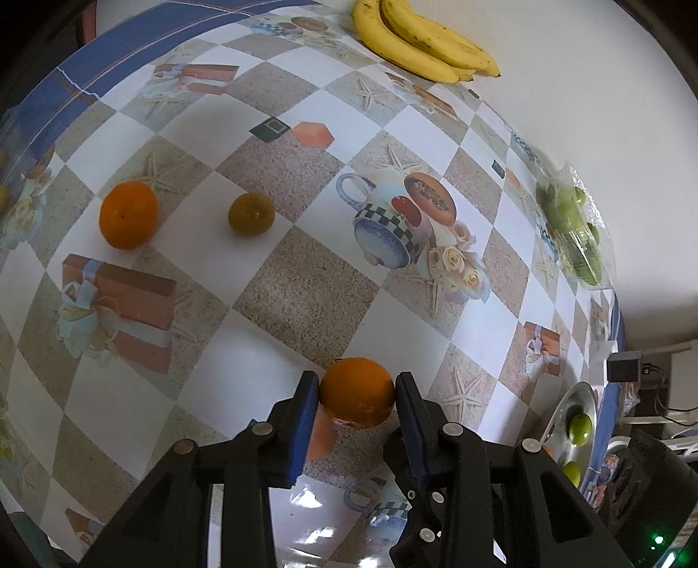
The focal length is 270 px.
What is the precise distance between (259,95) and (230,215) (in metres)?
0.12

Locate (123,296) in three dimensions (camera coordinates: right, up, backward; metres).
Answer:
(-0.129, 0.007, -0.109)

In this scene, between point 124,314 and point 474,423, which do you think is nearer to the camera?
point 124,314

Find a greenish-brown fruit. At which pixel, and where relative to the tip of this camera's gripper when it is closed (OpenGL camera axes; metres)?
(252, 214), offset (-0.052, 0.083, 0.005)

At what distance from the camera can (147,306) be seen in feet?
0.38

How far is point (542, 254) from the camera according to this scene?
0.837 ft

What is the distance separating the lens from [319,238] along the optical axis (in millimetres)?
158

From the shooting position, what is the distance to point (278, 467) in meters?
0.06

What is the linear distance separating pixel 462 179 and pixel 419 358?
0.554 feet

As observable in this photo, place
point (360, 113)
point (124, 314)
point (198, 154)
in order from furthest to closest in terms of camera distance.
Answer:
1. point (360, 113)
2. point (198, 154)
3. point (124, 314)

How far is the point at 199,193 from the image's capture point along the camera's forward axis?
0.437 feet

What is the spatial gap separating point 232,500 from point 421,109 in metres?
0.32

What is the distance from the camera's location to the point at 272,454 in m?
0.07

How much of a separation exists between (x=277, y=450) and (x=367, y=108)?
251 mm

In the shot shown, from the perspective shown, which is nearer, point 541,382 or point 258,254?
point 258,254

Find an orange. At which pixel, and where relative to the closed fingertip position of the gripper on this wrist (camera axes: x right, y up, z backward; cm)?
(356, 391), offset (0.1, -0.2, 1.7)

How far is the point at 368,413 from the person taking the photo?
0.11m

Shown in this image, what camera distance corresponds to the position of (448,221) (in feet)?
0.66

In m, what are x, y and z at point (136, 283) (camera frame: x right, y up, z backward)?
(-0.122, 0.013, -0.113)
